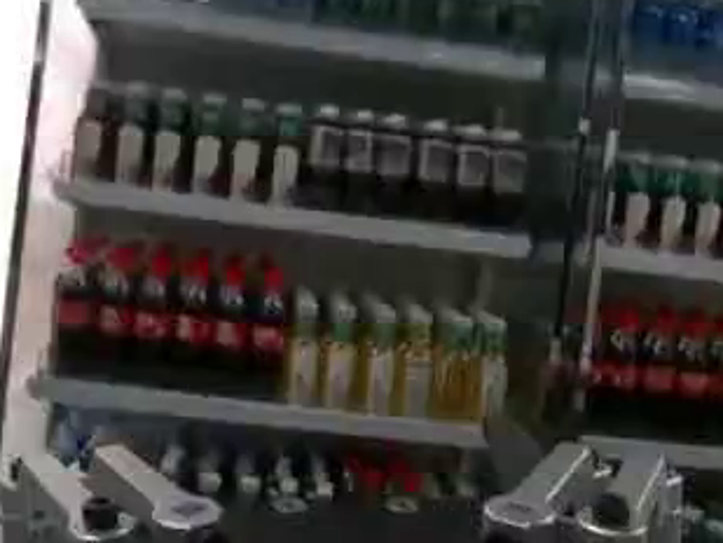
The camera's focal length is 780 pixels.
[INFO] distance between the surface at column 464, row 36 and the surface at column 176, row 480: 1.0 meters
[INFO] farther of the surface at column 380, row 401 and the surface at column 637, row 277: The surface at column 637, row 277
[INFO] camera-to-surface at column 464, row 36 distance: 1.5 meters
[INFO] the surface at column 176, row 480/the surface at column 663, row 12 closer to camera: The surface at column 176, row 480
